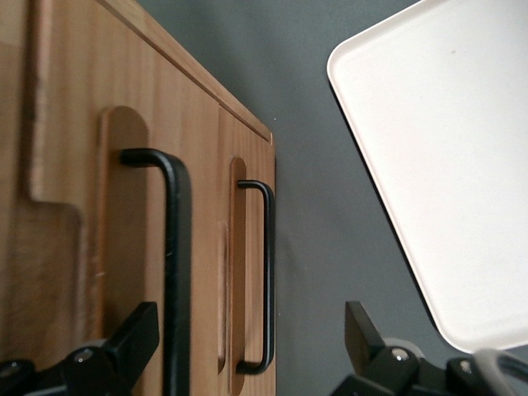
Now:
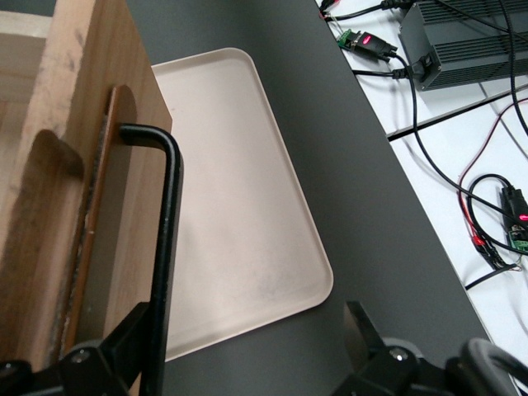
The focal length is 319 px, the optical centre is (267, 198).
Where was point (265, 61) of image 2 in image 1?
out of view
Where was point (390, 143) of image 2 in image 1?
out of view
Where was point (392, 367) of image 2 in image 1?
on the gripper
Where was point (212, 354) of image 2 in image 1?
out of view
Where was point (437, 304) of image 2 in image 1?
out of view
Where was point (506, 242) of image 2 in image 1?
out of view
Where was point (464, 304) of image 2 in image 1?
out of view
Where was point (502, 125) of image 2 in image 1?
out of view
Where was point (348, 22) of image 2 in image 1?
out of view
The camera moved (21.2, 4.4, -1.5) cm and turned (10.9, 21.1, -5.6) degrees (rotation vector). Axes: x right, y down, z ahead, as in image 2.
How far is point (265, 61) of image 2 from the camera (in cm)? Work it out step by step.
In image 1: out of view, so can't triangulate
Depth ~ 48.5 cm
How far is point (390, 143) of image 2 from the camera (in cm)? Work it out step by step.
In image 1: out of view, so can't triangulate
Depth ~ 46.8 cm
